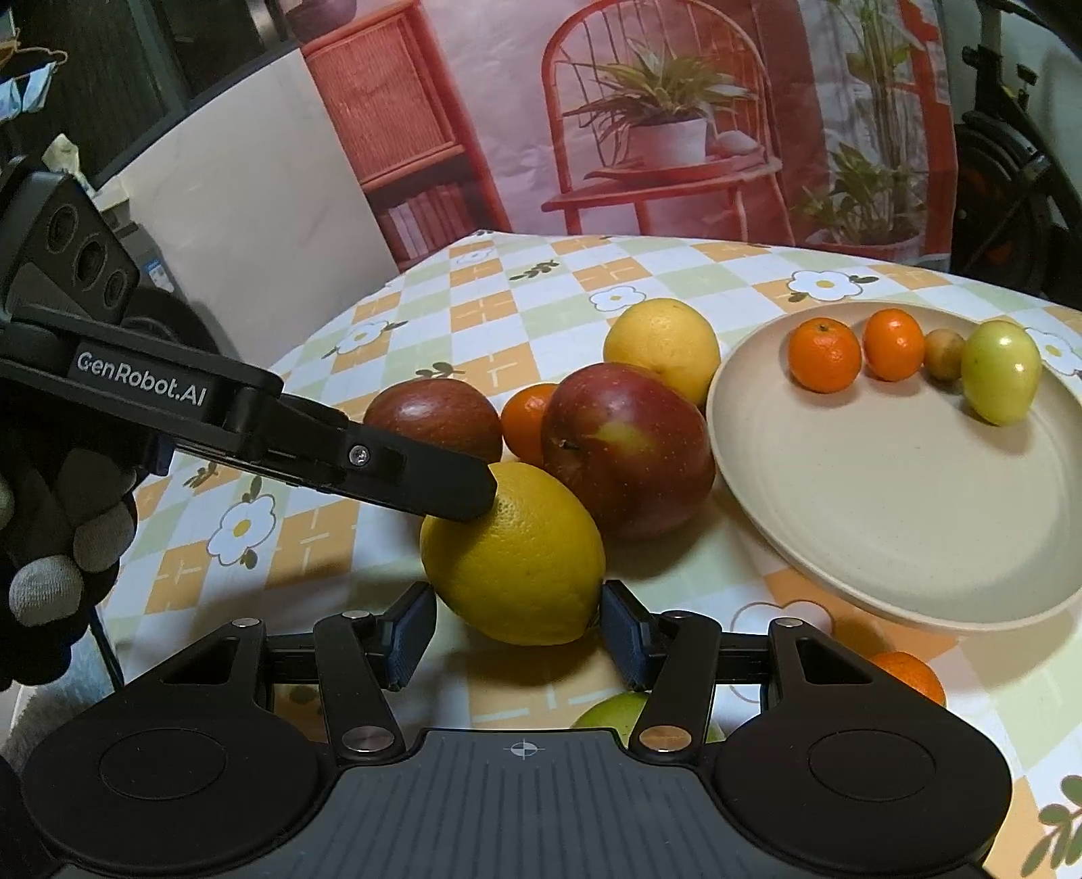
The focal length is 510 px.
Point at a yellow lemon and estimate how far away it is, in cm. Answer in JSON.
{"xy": [520, 572], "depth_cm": 12.9}
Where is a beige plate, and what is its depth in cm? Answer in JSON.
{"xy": [937, 517], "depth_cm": 14.3}
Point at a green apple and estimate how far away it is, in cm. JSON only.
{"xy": [621, 709], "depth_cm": 9.9}
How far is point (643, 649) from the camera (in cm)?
9.7
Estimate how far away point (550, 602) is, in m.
0.130
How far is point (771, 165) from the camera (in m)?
0.713
